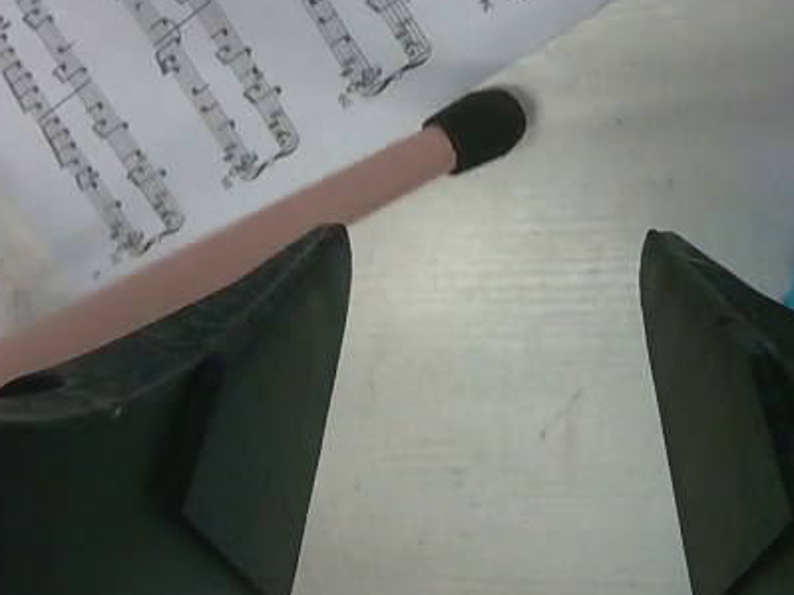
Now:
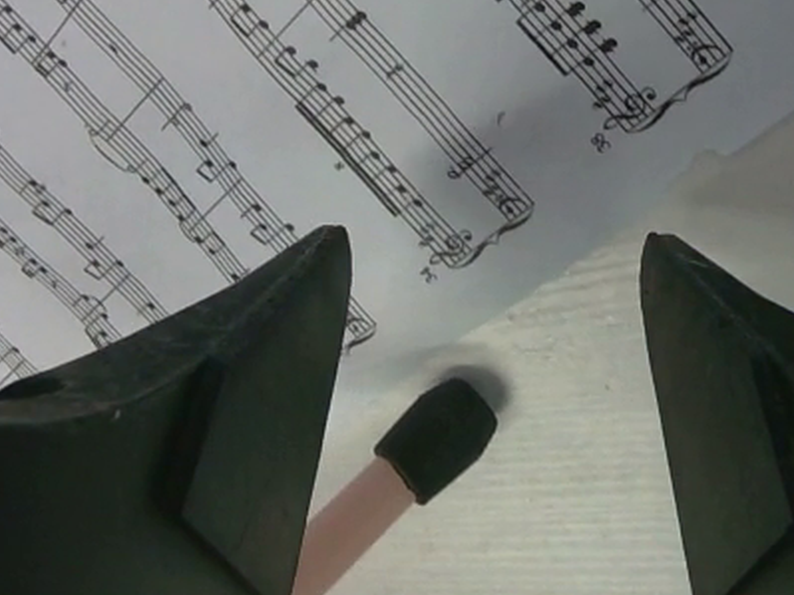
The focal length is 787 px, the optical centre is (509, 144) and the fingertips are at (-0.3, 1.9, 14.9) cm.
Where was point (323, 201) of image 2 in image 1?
out of view
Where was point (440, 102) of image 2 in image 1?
out of view
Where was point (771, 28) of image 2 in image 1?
out of view
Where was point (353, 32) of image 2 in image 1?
out of view
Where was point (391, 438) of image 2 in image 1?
[437, 118]
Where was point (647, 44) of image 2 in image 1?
out of view
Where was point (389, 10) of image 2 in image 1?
out of view
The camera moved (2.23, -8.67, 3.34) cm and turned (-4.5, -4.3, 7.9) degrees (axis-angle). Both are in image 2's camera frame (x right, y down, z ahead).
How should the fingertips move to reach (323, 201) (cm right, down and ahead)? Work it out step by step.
Same point in image 1: out of view, so can't triangulate
Depth by eye ≈ 18.5 cm
Right of the camera = (x - centre x) * depth / focal length = (323 - 509) * 18.5 / 787 = -4.4 cm
Down from the camera = (y - centre y) * depth / focal length = (201 - 144) * 18.5 / 787 = 1.3 cm
Offset = (right, down, depth) - fingertips = (-4.4, 1.3, 18.5) - (-0.3, 1.9, 14.9) = (-4.1, -0.6, 3.6) cm
Would closing now pinch that exact spot? no
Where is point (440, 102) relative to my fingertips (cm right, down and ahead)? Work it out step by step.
Same point in image 1: out of view, so can't triangulate
Depth by eye ≈ 16.9 cm
Right of the camera = (x - centre x) * depth / focal length = (440 - 509) * 16.9 / 787 = -1.5 cm
Down from the camera = (y - centre y) * depth / focal length = (102 - 144) * 16.9 / 787 = -0.9 cm
Offset = (right, down, depth) - fingertips = (-1.5, -0.9, 16.9) - (-0.3, 1.9, 14.9) = (-1.2, -2.8, 2.0) cm
Would closing now pinch that exact spot? no
